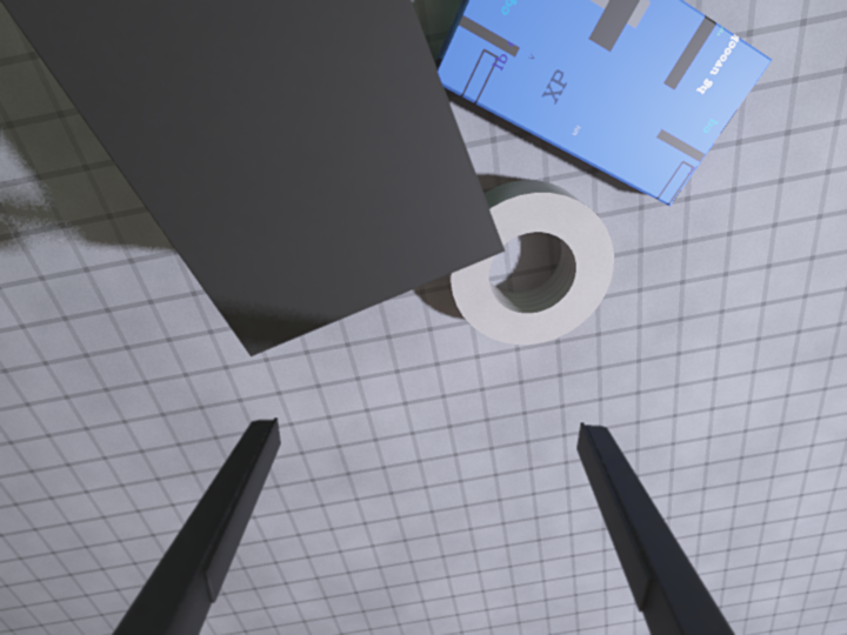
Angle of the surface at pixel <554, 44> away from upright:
90°
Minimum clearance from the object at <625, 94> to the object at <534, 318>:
0.5 inches
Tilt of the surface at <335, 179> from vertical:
90°
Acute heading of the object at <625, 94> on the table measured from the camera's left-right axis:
26°
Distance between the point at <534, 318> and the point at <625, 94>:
3.2 inches
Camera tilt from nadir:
28°
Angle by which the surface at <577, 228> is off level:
0°
